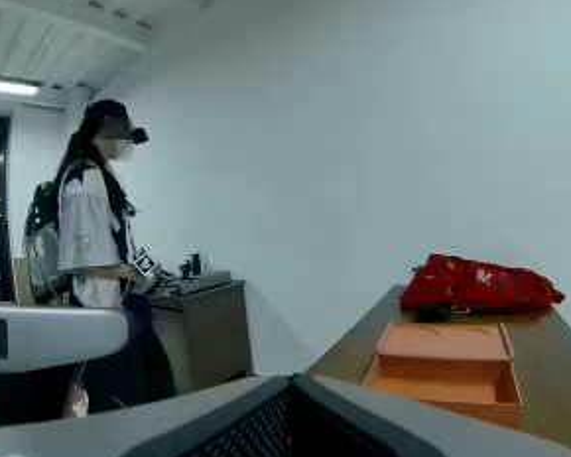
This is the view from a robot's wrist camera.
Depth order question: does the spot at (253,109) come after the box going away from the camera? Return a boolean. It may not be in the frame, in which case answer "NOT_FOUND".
true
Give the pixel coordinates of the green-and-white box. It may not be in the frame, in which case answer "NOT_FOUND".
NOT_FOUND
